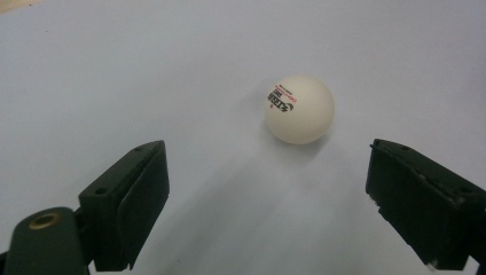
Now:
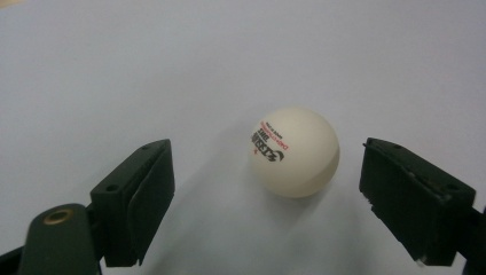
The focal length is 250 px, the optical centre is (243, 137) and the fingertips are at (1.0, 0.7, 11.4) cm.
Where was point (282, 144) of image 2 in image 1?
[292, 98]
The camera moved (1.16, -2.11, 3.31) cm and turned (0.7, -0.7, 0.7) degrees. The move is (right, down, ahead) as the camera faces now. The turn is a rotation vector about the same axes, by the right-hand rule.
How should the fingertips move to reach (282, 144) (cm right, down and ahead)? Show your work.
Match in image 1: (292, 98)
Lens distortion: small
With the camera's turn undone = (292, 98) rotated by (-0.7, 0.7, -0.7) degrees = (295, 100)
Shift in y = 100 − 144 = -44 px
Pixels from centre = 100 − 137 = -37 px
Depth = (focal length × move down − pixels from centre × move ahead) ÷ shift = (250 × (-2.11) − (-37) × 3.31) ÷ (-44) = (-527.5 − (-122.47)) ÷ (-44) = -405.03 ÷ (-44) = 9.2 cm
Right of the camera = (x − centre x) × depth ÷ focal length = (282 − 243) × 9.2 ÷ 250 = 1.4 cm
Down from the camera = (y − centre y) × depth ÷ focal length = (144 − 137) × 9.2 ÷ 250 = 0.3 cm
Offset = (right, down, depth) − fingertips = (1.4, 0.3, 9.2) − (1.0, 0.7, 11.4) = (0.4, -0.4, -2.2) cm
Between the fingers? maybe
